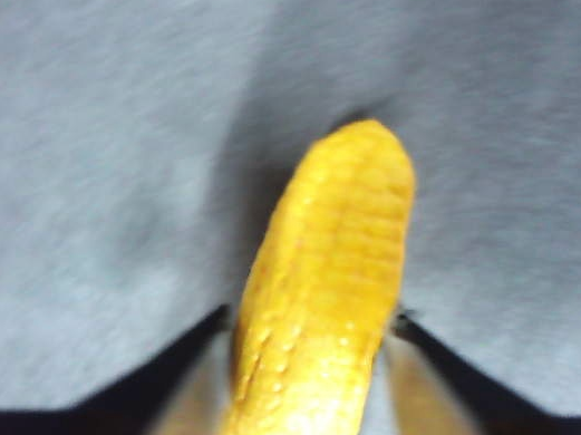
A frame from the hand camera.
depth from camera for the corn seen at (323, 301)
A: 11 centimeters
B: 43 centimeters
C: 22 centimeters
A
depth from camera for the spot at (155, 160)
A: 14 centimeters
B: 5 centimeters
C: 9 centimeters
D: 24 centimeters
A
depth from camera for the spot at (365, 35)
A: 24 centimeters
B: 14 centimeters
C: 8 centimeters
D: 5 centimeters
B
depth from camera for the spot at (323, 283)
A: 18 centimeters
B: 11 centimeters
B
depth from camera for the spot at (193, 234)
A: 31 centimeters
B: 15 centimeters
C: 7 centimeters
B
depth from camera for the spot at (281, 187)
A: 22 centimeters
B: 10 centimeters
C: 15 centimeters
C
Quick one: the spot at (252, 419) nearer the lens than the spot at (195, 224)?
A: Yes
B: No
A
